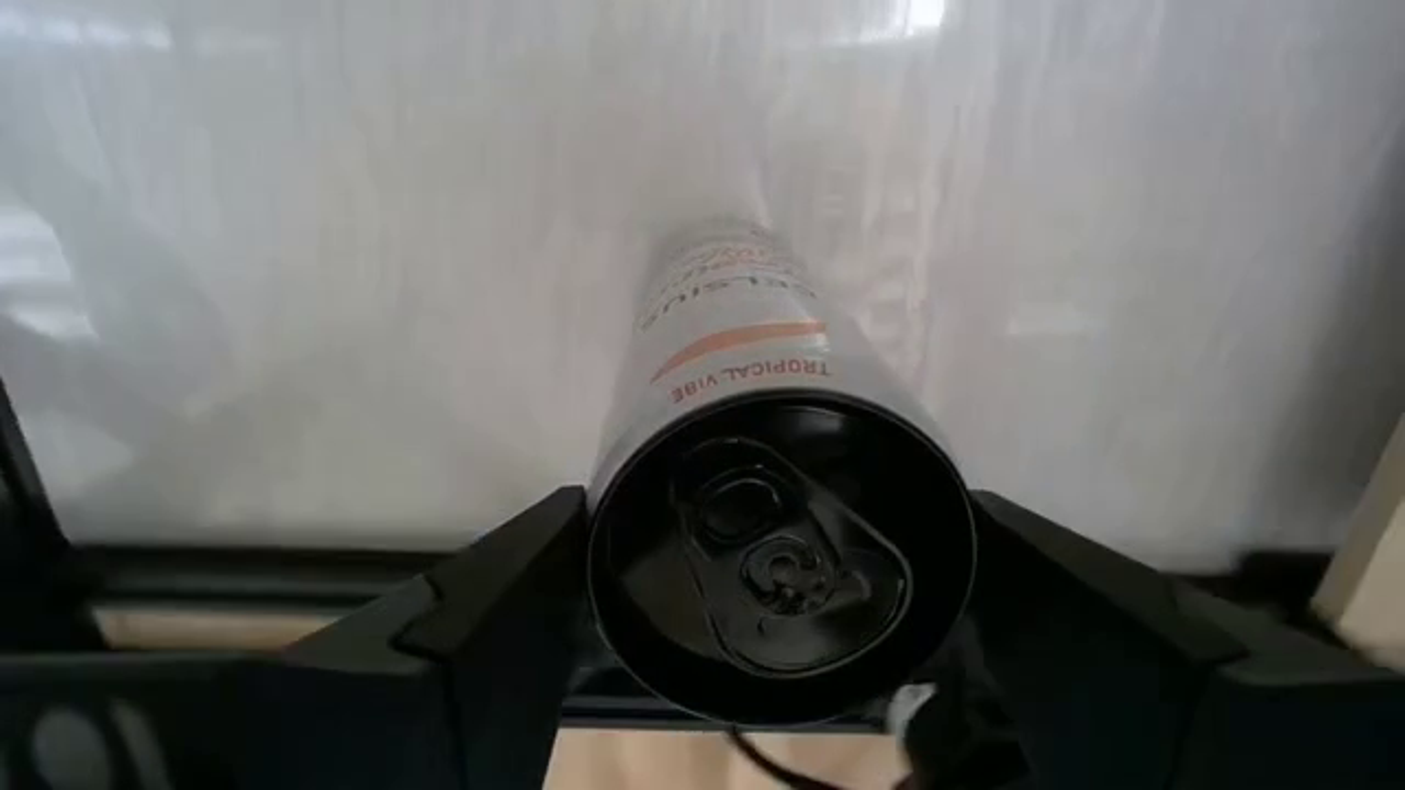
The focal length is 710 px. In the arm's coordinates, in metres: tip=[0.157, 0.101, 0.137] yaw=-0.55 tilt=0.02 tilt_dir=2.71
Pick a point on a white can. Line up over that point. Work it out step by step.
White can: at (756, 475)
Going straight down, the gripper lands at: (781, 518)
Gap right in the picture ≈ -0.005 m
Gap up in the picture ≈ 0.016 m
Picture right, in the arm's axes = (cos(yaw), sin(yaw)) = (cos(-0.55), sin(-0.55)) = (0.853, -0.523)
Picture up, in the arm's axes = (-sin(yaw), cos(yaw)) = (0.523, 0.853)
Move = gap right * picture right + gap up * picture up = -0.005 * (0.853, -0.523) + 0.016 * (0.523, 0.853) = (0.004, 0.016) m
Goal = tip + move = (0.157, 0.101) + (0.004, 0.016) = (0.161, 0.117) m
Length of the move = sqrt(0.004^2 + 0.016^2) = 0.016 m
Lined up before the move (within 0.02 m)? 0.016 < 0.02, so yes
